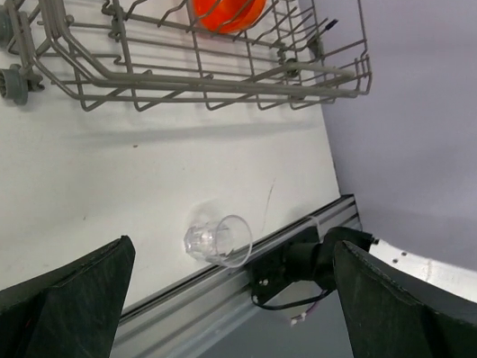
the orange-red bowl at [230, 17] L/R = left
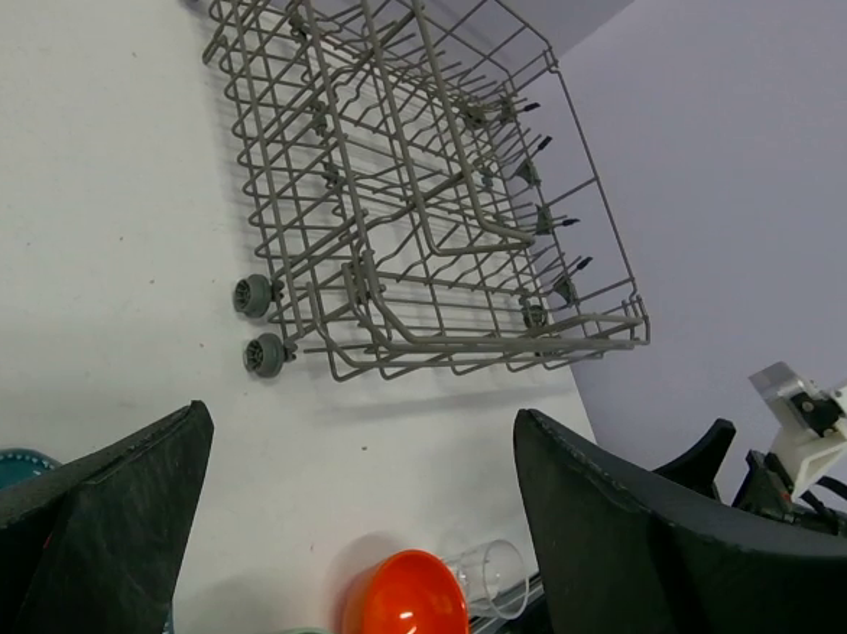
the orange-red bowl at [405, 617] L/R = right
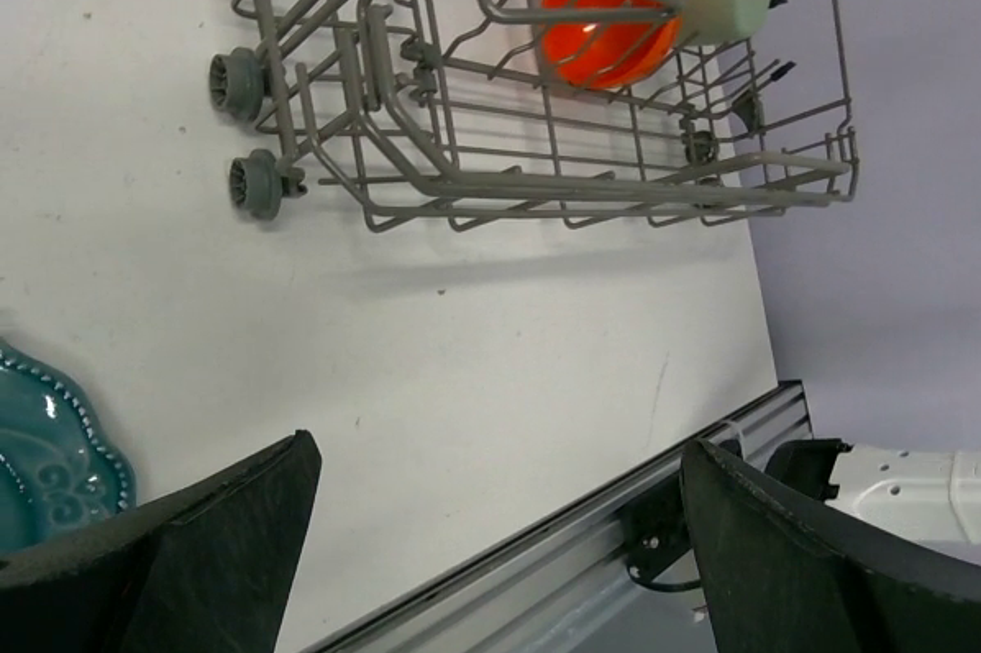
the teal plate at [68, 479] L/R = left
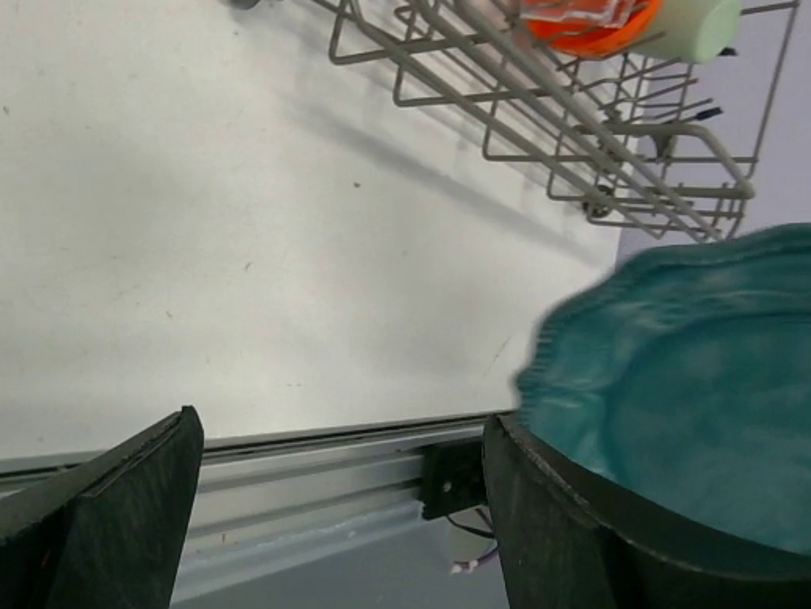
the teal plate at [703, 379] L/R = right
